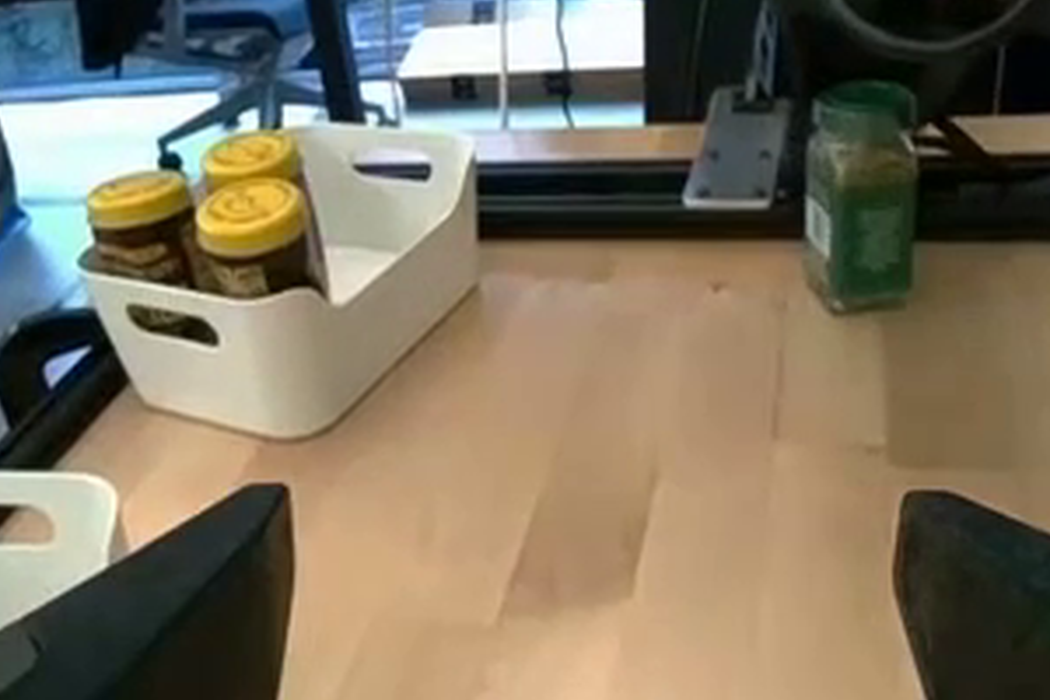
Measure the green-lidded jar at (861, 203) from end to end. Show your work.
Actual span ≈ 11.0 cm
Edge pixels: (861, 82), (861, 309)
Apparent span = 309 - 82 = 227 px
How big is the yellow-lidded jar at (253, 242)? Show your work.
Actual span ≈ 5.1 cm
Edge pixels: (246, 184), (261, 295)
Apparent span = √((261 - 246)² + (295 - 184)²) = 112 px
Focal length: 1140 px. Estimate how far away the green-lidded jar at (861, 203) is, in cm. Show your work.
Distance = focal length × actual span / apparent span = 1140 × 11.0 / 227 = 55.2 cm
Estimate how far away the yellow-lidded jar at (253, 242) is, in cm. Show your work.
Distance = focal length × actual span / apparent span = 1140 × 5.1 / 112 = 51.9 cm
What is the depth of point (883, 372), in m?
0.518
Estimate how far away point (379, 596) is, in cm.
44.1
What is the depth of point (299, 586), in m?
0.453
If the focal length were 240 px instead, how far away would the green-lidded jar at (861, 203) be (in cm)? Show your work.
Distance = focal length × actual span / apparent span = 240 × 11.0 / 227 = 11.6 cm
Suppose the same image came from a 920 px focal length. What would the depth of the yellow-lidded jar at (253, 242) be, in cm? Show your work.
Distance = focal length × actual span / apparent span = 920 × 5.1 / 112 = 41.9 cm
